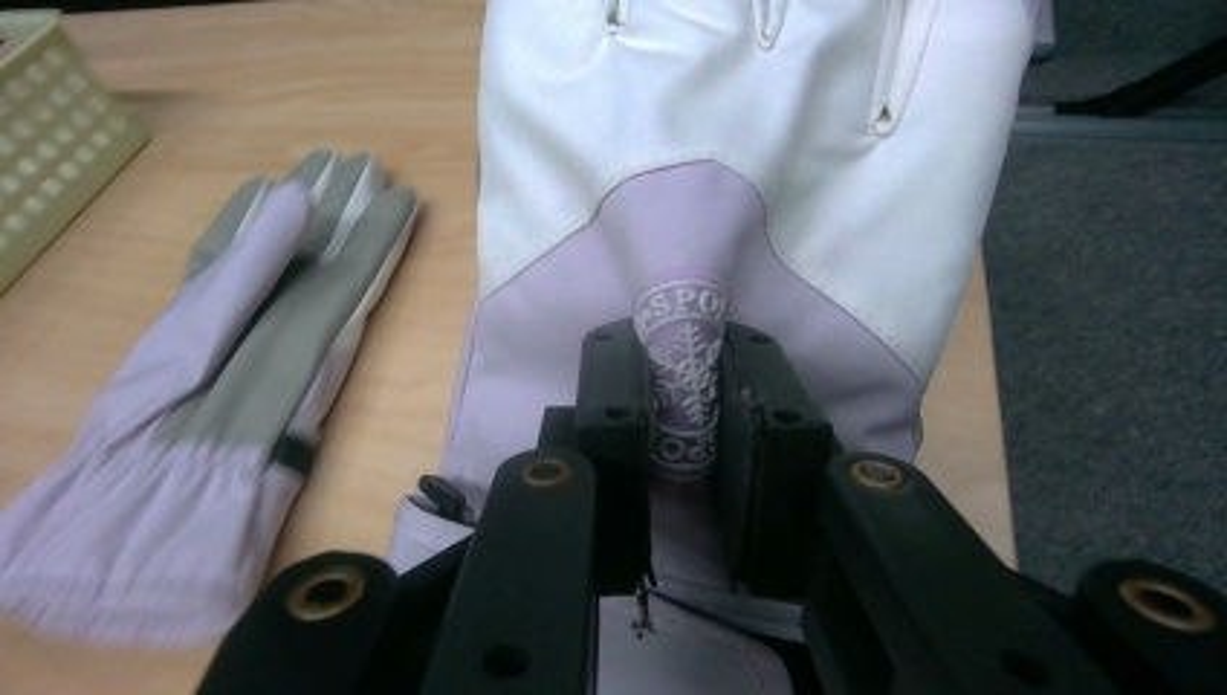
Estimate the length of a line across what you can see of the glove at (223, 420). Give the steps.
Real size ~ 22.3 cm
Edges: (69, 635), (391, 189)
Size in pixels = sqrt((391 - 69)**2 + (635 - 189)**2) = 550 px
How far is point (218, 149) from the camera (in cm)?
41.3
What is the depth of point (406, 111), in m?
0.398
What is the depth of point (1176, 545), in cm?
72.1
